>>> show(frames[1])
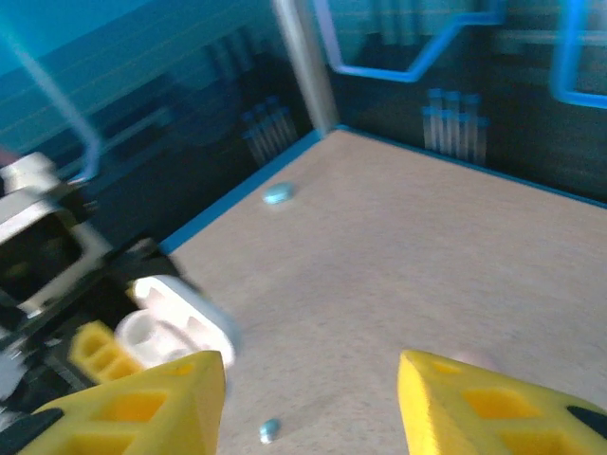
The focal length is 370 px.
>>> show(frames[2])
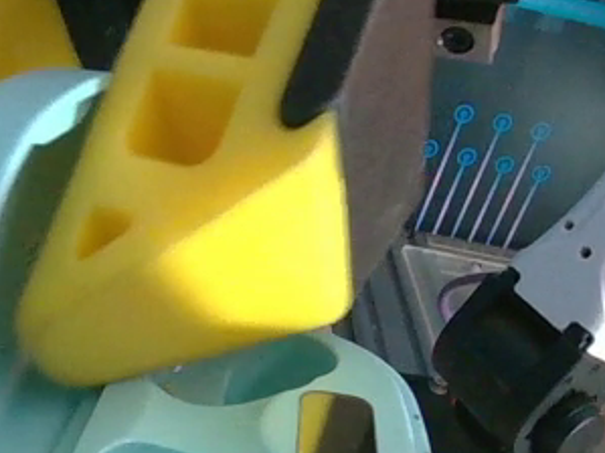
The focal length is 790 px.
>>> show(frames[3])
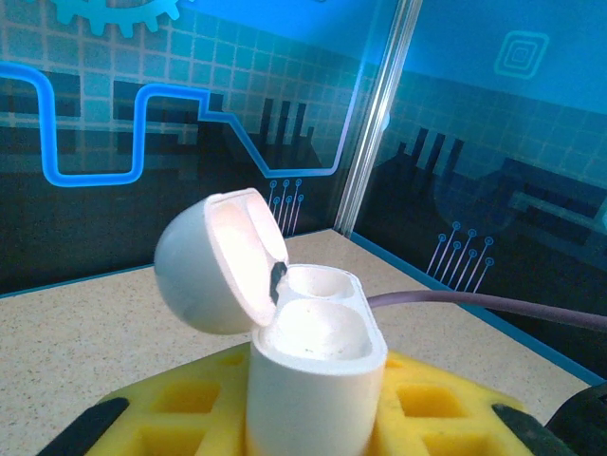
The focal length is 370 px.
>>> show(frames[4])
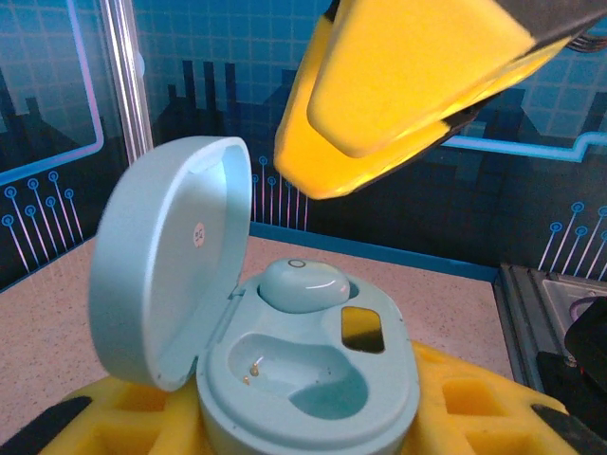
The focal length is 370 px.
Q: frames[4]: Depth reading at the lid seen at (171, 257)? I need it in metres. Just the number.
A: 0.067
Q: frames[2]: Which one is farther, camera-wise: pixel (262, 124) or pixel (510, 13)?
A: pixel (510, 13)
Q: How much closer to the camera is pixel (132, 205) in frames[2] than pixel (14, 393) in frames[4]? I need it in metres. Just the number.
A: 0.324
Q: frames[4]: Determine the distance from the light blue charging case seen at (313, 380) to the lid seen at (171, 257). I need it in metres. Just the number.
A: 0.034
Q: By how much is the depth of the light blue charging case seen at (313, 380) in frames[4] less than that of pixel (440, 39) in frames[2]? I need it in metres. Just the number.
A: 0.074
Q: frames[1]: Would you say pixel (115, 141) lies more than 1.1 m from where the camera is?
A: no
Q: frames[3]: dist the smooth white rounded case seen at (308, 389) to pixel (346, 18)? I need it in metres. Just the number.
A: 0.801
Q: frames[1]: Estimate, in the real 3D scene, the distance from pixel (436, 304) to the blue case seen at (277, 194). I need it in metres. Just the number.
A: 0.408
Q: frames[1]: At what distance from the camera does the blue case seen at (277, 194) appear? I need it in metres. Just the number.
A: 0.793
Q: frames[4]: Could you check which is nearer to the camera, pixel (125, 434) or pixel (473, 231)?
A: pixel (125, 434)
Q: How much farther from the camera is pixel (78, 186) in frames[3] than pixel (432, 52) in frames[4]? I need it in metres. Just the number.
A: 0.457
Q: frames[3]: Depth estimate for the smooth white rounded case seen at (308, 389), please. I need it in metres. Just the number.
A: 0.051
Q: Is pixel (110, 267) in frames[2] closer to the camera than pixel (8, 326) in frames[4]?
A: yes
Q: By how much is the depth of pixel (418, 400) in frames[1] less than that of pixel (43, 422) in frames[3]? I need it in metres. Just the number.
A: 0.279
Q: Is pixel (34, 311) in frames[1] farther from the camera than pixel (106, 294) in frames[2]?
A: yes
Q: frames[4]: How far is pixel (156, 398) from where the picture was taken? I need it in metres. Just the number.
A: 0.065
